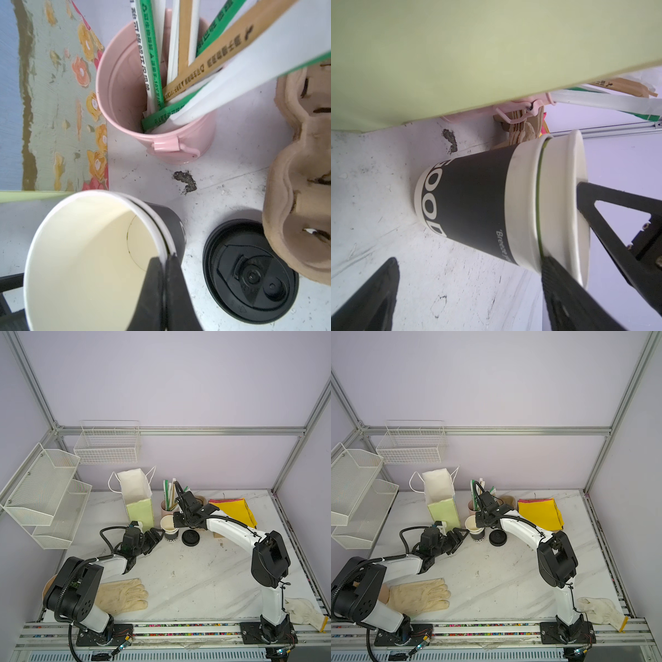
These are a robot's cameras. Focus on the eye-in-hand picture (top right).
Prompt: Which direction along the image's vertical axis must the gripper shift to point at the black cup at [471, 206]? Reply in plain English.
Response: Up, in its own frame.

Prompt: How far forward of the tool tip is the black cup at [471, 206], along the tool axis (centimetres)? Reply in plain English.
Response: 3.3 centimetres ahead.

